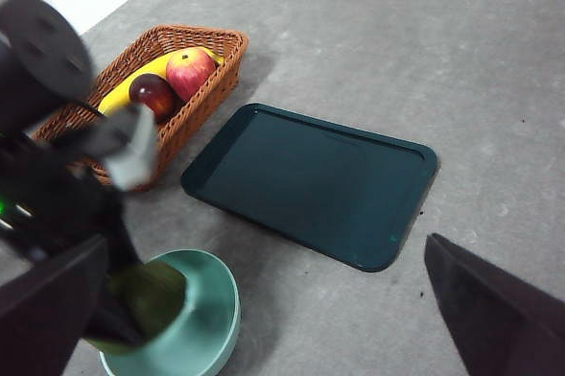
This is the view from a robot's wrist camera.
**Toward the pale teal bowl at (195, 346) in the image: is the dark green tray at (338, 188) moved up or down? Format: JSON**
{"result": "down"}

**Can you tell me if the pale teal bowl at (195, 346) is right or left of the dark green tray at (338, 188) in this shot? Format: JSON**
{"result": "left"}

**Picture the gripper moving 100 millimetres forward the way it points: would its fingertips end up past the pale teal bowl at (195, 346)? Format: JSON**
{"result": false}

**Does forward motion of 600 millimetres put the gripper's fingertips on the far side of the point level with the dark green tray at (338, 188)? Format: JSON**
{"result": true}

